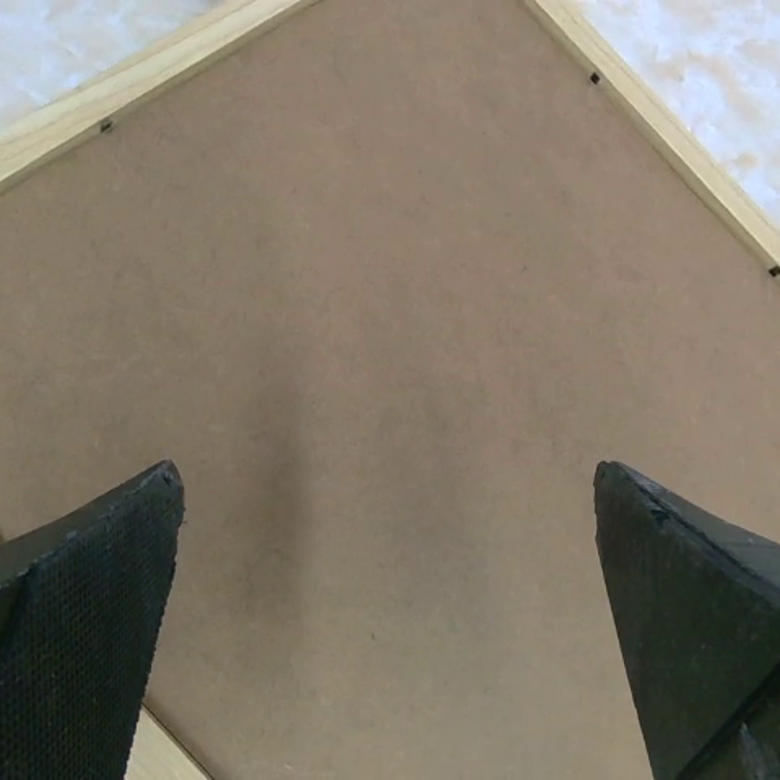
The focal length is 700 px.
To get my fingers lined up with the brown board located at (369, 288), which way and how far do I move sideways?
Left 0.008 m

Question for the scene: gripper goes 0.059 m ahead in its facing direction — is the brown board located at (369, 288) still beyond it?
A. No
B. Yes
B

